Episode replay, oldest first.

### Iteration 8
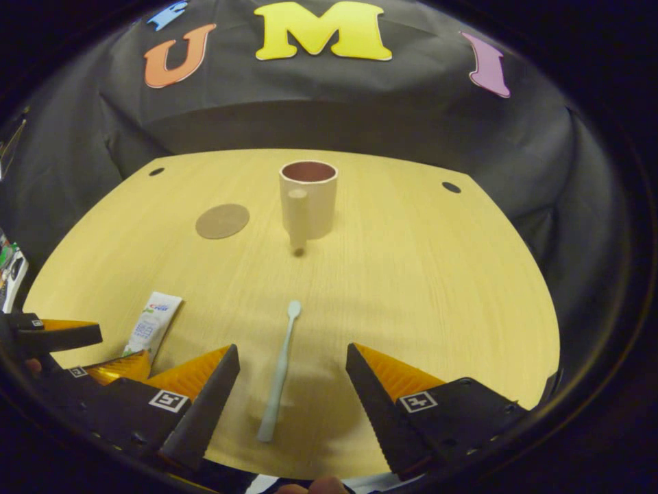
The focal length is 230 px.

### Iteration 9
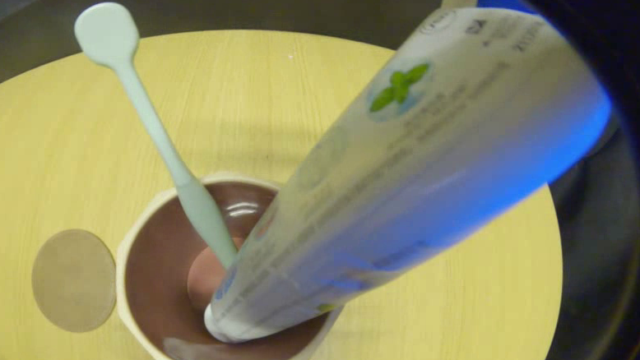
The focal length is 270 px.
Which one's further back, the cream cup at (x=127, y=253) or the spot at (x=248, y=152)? The spot at (x=248, y=152)
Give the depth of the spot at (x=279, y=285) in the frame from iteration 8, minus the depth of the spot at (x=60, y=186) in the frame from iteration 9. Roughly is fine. 105 mm
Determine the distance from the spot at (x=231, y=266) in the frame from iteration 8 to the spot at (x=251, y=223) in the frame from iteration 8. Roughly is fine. 96 mm
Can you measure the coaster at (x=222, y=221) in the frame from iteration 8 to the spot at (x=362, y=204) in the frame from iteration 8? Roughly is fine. 243 mm
